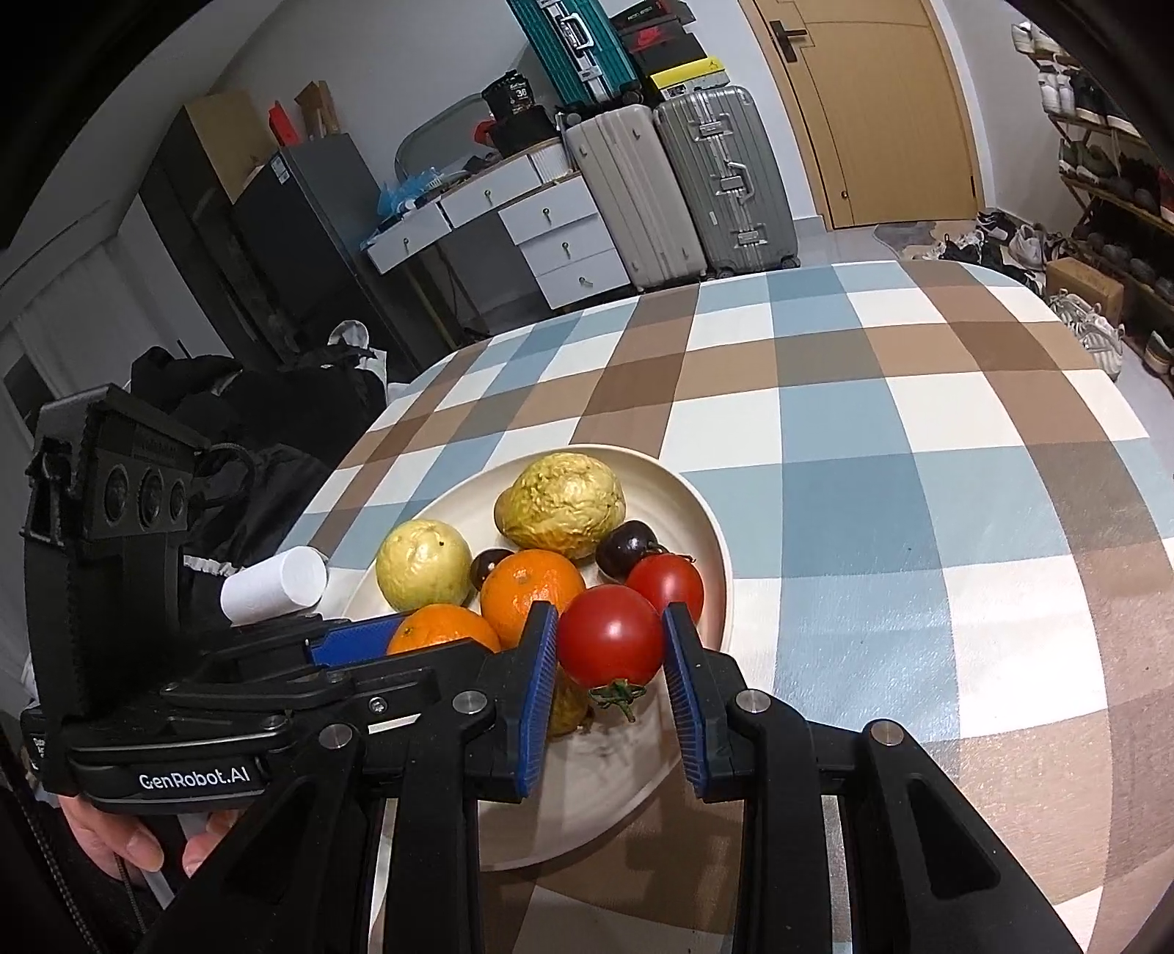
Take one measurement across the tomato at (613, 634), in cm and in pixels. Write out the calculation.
Real size ≈ 3.0 cm
Edge pixels: (586, 691), (635, 590)
Apparent size = sqrt((635 - 586)^2 + (691 - 590)^2) = 112 px
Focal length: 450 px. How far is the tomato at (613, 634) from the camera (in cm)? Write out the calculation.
Distance from the camera = focal length * real size / apparent size = 450 * 3.0 / 112 = 12.1 cm
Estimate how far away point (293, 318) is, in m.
1.744
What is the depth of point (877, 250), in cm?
133.3
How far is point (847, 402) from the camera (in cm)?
21.4
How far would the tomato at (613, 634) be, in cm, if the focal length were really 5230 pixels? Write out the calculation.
Distance from the camera = focal length * real size / apparent size = 5230 * 3.0 / 112 = 140.1 cm
